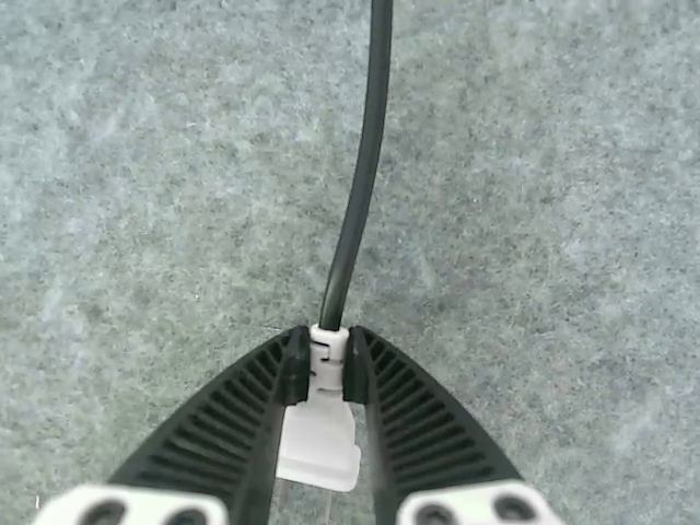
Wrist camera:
**In this picture, how far from the camera is the spot at pixel (233, 184)? (Unit: mm)**
It's about 174 mm away.

**What's the range from the camera to the spot at pixel (301, 185)? (Unit: mm)**
The camera is 175 mm from the spot at pixel (301, 185).

**Where along the depth axis is the spot at pixel (290, 321), counting from the camera? (Unit: mm)**
The depth is 170 mm.

**I'd like to know the distance between the spot at pixel (680, 222) and the spot at pixel (301, 185). (Unit: mm)**
141 mm or so.

**Estimate the camera's range to the spot at pixel (213, 248). (Unit: mm)**
The camera is 171 mm from the spot at pixel (213, 248).

**So how far is the spot at pixel (418, 221) from the spot at pixel (233, 184)? (Unit: mm)**
Somewhere around 67 mm.

